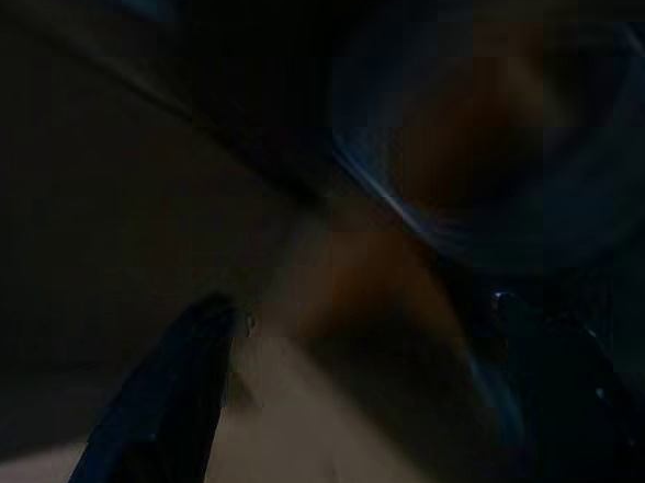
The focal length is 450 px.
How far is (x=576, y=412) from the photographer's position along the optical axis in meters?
0.073

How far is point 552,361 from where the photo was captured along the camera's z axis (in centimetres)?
8.1

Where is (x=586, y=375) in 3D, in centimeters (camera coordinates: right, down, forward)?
(4.4, 2.2, 7.3)

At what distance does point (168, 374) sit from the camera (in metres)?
0.077

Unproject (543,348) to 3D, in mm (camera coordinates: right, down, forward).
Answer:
(42, 21, 84)

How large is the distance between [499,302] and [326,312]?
697 mm

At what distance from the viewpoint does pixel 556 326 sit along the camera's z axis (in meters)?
0.084

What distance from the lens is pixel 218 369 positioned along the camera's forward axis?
91mm

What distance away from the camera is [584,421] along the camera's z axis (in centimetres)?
7.1

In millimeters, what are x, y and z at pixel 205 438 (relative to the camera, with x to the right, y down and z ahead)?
(-23, 38, 87)

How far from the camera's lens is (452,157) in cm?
75.7

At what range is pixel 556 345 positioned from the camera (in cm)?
8.1

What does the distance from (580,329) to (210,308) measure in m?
0.074

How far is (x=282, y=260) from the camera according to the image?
79.5 cm
